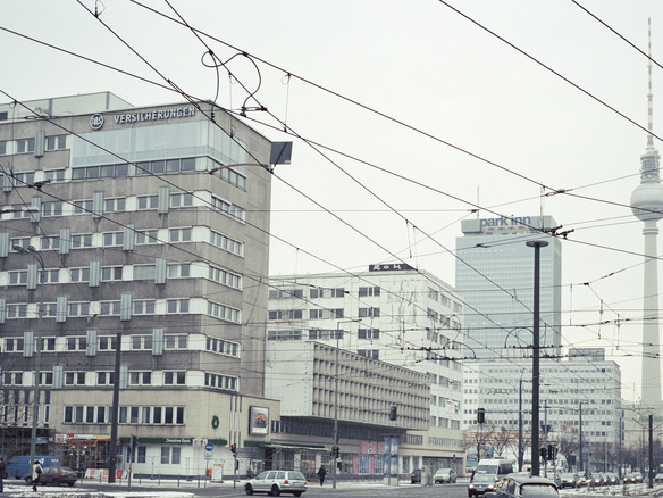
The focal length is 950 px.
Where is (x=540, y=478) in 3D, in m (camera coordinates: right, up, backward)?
(5.91, -6.46, -26.71)

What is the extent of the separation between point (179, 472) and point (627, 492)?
3612 cm

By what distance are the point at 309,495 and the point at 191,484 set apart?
19687mm

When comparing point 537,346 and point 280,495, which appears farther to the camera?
point 280,495

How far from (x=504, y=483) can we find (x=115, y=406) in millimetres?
34454

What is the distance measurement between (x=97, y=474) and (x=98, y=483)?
716 cm

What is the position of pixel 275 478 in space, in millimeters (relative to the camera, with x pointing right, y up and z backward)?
(-3052, -12461, -51973)

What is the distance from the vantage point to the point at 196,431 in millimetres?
80358

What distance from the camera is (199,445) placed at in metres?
80.4

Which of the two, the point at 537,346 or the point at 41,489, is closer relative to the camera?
the point at 537,346

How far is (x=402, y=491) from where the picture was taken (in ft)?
216

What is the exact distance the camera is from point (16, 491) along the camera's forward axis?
153 ft

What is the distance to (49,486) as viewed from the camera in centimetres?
5965

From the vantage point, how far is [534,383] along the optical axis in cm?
3772

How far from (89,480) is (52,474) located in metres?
14.3

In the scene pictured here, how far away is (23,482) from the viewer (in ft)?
215

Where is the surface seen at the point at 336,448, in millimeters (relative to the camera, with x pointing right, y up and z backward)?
(376, -14381, -68711)

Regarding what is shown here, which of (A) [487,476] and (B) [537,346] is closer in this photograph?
(B) [537,346]

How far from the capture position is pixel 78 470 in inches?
3127

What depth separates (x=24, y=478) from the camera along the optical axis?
216 ft

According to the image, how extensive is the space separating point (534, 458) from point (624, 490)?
4583 centimetres
